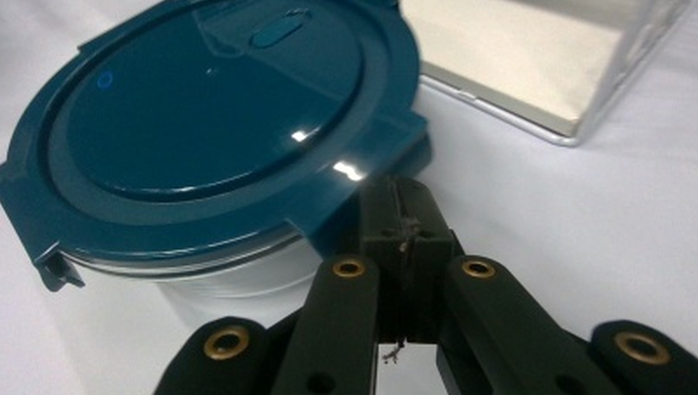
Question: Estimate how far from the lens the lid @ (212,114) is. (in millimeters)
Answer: 126 millimeters from the camera.

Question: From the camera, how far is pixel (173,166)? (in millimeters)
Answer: Close to 109 millimeters.

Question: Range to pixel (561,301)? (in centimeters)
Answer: Roughly 14.0 centimeters.

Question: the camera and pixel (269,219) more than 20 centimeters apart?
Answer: No.

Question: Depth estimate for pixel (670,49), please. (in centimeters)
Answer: Somewhere near 20.7 centimeters.

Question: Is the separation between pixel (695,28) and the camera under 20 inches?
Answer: Yes.

